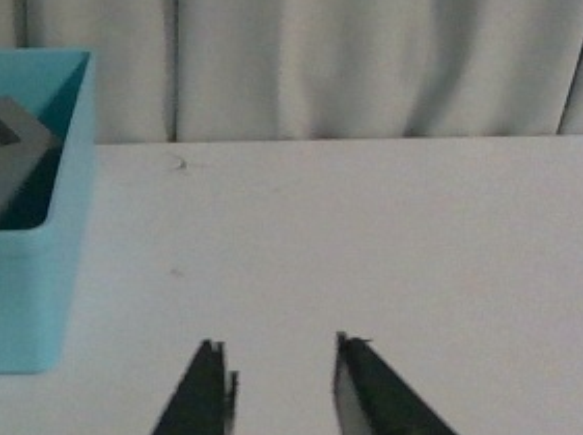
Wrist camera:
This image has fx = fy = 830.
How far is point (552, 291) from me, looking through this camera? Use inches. Roughly 21.9in.
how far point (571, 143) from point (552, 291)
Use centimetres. Around 20.9cm.
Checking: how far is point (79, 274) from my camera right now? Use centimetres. The depth is 53.3cm.
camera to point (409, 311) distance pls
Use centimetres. I'd estimate 53.0cm.
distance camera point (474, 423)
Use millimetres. It's about 457mm away.
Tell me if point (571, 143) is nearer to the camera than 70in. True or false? true
